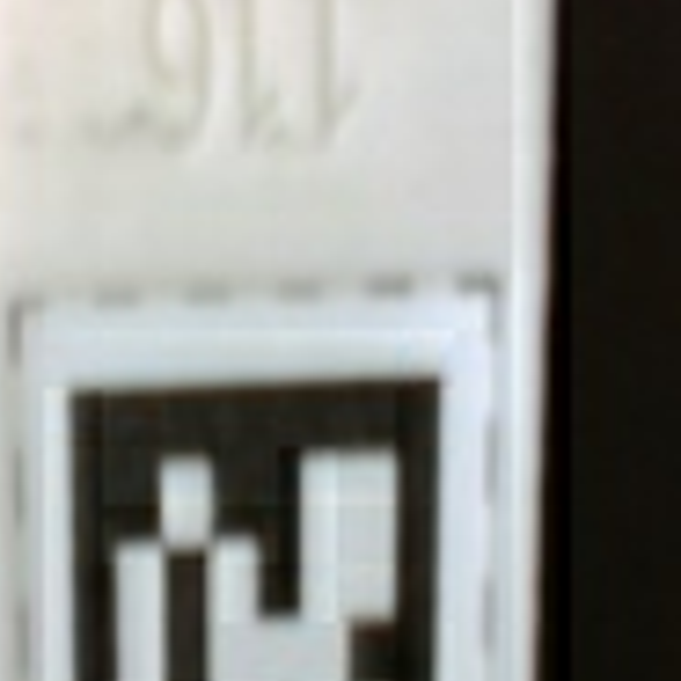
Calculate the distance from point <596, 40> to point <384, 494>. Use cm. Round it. 4cm
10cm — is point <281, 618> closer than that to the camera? yes
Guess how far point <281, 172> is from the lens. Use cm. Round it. 6cm
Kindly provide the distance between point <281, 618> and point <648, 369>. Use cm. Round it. 5cm
